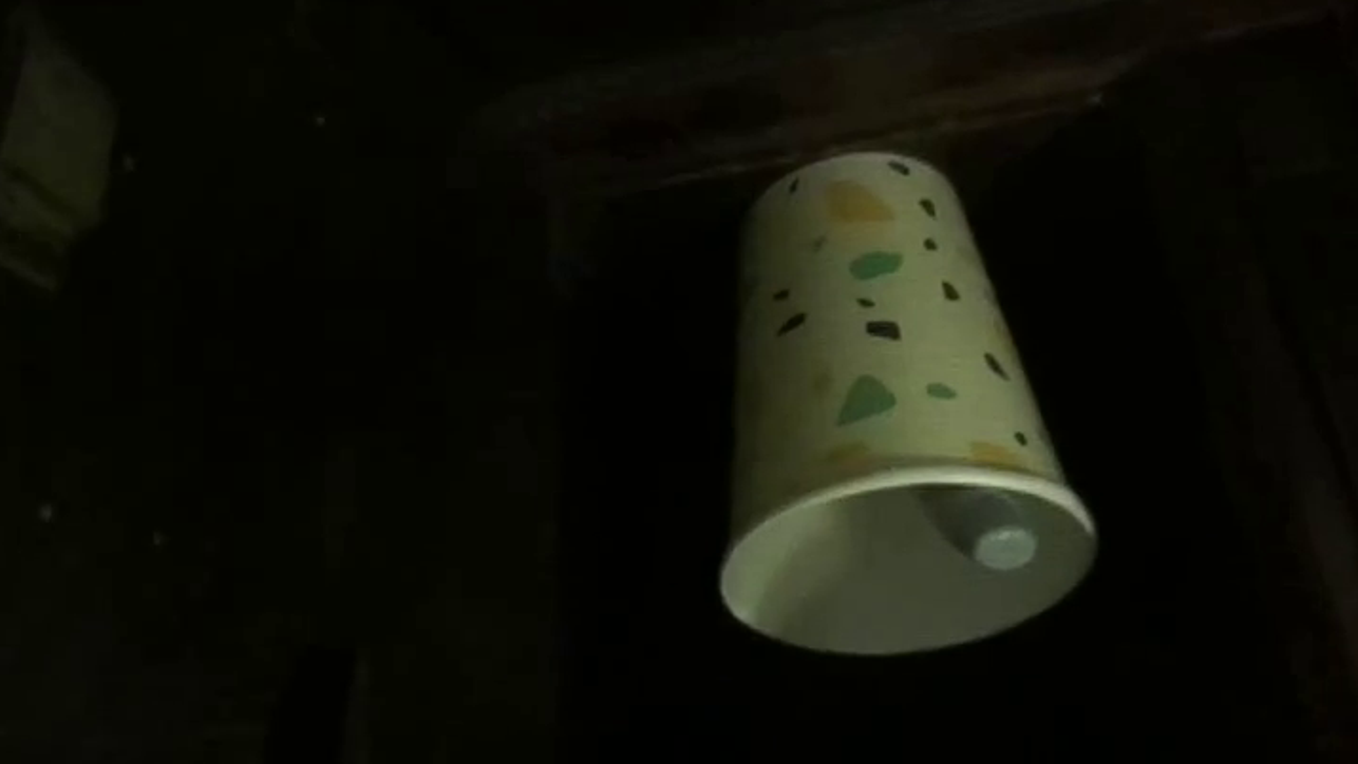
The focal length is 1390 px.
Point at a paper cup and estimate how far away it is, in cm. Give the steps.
Pixel: (910, 523)
Endpoints: (759, 200), (943, 644)
Apparent span = sqrt((943 - 759)^2 + (644 - 200)^2) = 481 px
Actual span ≈ 12.9 cm
Depth = focal length * actual span / apparent span = 1390 * 12.9 / 481 = 37.3 cm
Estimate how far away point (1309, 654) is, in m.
0.282
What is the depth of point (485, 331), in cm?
33.9
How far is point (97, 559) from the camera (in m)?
0.211
